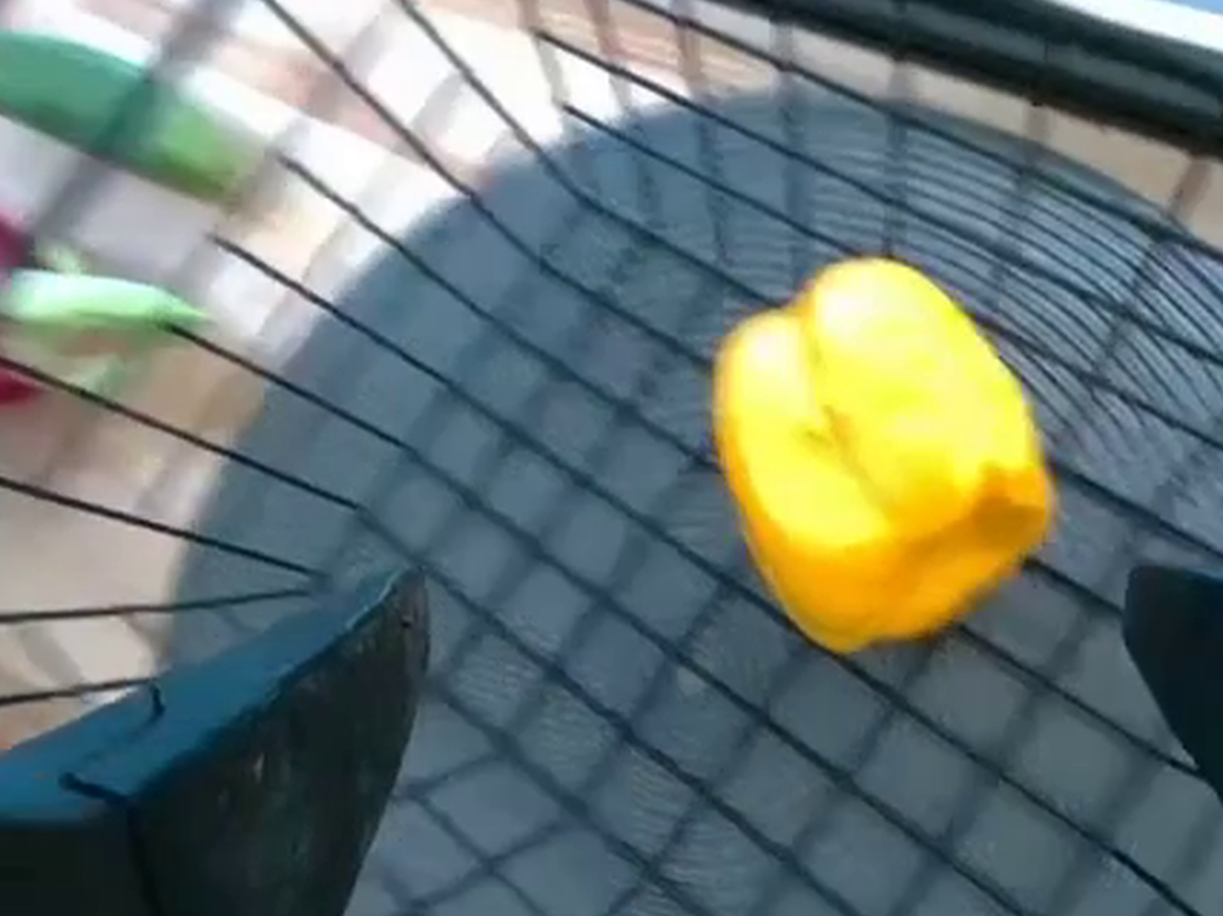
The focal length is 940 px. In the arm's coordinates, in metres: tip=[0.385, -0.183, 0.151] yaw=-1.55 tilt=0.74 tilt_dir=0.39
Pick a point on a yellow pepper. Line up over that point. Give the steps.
Yellow pepper: pixel (879, 437)
Where the gripper would land: (919, 686)
Gap right in the image ~ 0.003 m
Gap up in the image ~ 0.046 m
Image right, in the arm's axes = (cos(yaw), sin(yaw)) = (cos(-1.55), sin(-1.55)) = (0.021, -1.000)
Image up, in the arm's axes = (-sin(yaw), cos(yaw)) = (1.000, 0.021)
Move = gap right * image right + gap up * image up = 0.003 * (0.021, -1.000) + 0.046 * (1.000, 0.021) = (0.046, -0.002) m
New position = tip + move = (0.385, -0.183) + (0.046, -0.002) = (0.431, -0.185) m
Distance to move = sqrt(0.046**2 + (-0.002)**2) = 0.046 m
Lined up before the move (within 0.02 m)? 0.046 >= 0.02, so no
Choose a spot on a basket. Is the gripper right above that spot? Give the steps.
Basket: pixel (343, 463)
Where the gripper would land: (919, 686)
Gap right in the image ~ -0.183 m
Gap up in the image ~ 0.076 m
Image right, in the arm's axes = (cos(yaw), sin(yaw)) = (cos(-1.55), sin(-1.55)) = (0.021, -1.000)
Image up, in the arm's axes = (-sin(yaw), cos(yaw)) = (1.000, 0.021)
Move = gap right * image right + gap up * image up = -0.183 * (0.021, -1.000) + 0.076 * (1.000, 0.021) = (0.072, 0.185) m
New position = tip + move = (0.385, -0.183) + (0.072, 0.185) = (0.457, 0.002) m
Distance to move = sqrt(0.072**2 + 0.185**2) = 0.199 m
Lined up (within 0.02 m)? 0.199 >= 0.02, so no
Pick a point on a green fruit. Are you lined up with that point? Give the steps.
Green fruit: pixel (50, 81)
Where the gripper would land: (919, 686)
Gap right in the image ~ -0.307 m
Gap up in the image ~ 0.230 m
Image right, in the arm's axes = (cos(yaw), sin(yaw)) = (cos(-1.55), sin(-1.55)) = (0.021, -1.000)
Image up, in the arm's axes = (-sin(yaw), cos(yaw)) = (1.000, 0.021)
Move = gap right * image right + gap up * image up = -0.307 * (0.021, -1.000) + 0.230 * (1.000, 0.021) = (0.224, 0.312) m
New position = tip + move = (0.385, -0.183) + (0.224, 0.312) = (0.609, 0.129) m
Distance to move = sqrt(0.224**2 + 0.312**2) = 0.384 m
Lined up (within 0.02 m)? 0.384 >= 0.02, so no
